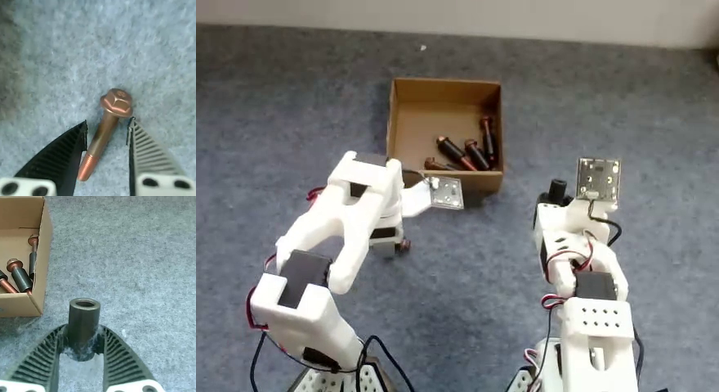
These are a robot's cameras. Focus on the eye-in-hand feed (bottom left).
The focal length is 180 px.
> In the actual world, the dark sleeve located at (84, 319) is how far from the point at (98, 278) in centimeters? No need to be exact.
14
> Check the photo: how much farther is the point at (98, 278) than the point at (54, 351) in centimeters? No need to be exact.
15
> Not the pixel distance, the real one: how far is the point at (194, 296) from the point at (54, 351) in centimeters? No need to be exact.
20
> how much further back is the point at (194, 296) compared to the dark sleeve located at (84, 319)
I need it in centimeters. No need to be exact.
13
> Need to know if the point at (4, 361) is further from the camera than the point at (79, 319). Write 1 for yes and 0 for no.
1
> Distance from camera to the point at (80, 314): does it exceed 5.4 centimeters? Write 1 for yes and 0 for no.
1
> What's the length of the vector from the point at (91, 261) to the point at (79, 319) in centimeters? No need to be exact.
16
